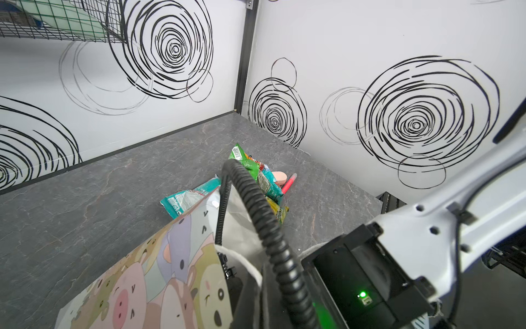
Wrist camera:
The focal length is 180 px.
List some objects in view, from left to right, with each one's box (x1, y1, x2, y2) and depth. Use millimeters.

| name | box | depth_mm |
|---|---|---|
| teal plastic package | [160, 175, 220, 219] | 396 |
| green snack bag | [228, 143, 259, 180] | 450 |
| teal plastic package | [257, 169, 284, 205] | 447 |
| beige oval object | [272, 171, 287, 186] | 576 |

